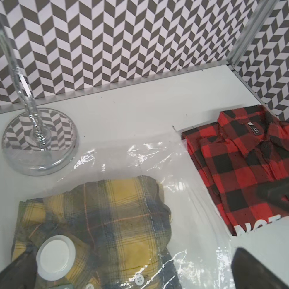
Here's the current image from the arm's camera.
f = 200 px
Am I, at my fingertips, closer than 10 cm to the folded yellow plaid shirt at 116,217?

No

